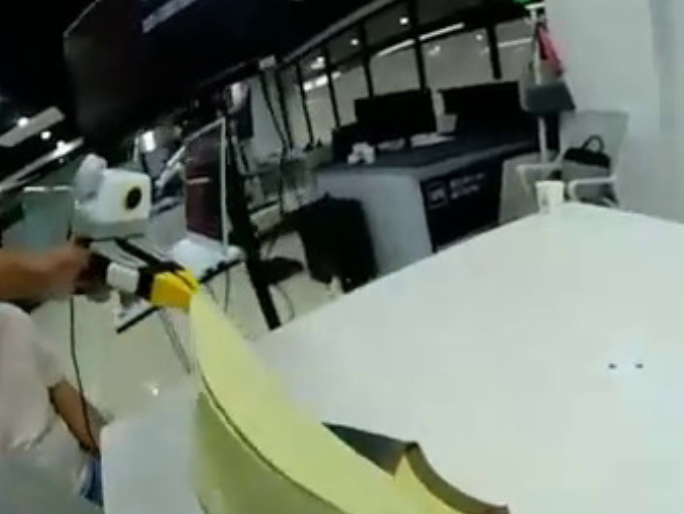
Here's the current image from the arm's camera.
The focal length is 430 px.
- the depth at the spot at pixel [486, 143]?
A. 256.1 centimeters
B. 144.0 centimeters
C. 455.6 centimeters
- A
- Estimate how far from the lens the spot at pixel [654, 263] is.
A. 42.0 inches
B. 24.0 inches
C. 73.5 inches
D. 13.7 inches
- B
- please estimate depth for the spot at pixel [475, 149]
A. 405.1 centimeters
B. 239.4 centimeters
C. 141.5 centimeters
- B
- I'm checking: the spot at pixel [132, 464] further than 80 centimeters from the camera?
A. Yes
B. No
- B
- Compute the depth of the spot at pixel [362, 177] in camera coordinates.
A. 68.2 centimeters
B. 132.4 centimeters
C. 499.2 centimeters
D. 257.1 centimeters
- D
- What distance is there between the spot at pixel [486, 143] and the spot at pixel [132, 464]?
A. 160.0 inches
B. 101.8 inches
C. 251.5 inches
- B
